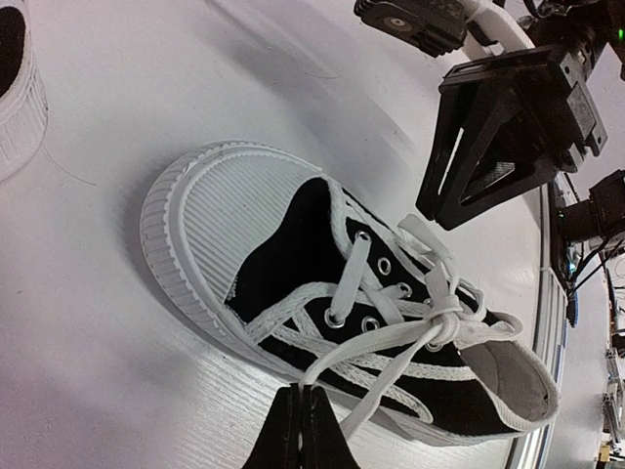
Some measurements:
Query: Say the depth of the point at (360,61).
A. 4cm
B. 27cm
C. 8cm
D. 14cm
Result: B
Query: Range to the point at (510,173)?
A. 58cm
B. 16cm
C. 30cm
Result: B
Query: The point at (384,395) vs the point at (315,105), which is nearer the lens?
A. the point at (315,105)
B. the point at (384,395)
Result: B
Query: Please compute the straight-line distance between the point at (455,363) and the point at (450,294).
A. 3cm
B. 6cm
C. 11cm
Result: A
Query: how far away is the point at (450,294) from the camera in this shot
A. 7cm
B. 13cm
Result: B
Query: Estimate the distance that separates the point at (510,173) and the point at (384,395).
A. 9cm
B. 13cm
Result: B
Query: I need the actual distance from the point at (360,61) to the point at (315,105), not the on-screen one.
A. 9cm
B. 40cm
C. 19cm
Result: A
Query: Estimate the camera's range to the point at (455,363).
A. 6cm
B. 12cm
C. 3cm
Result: B
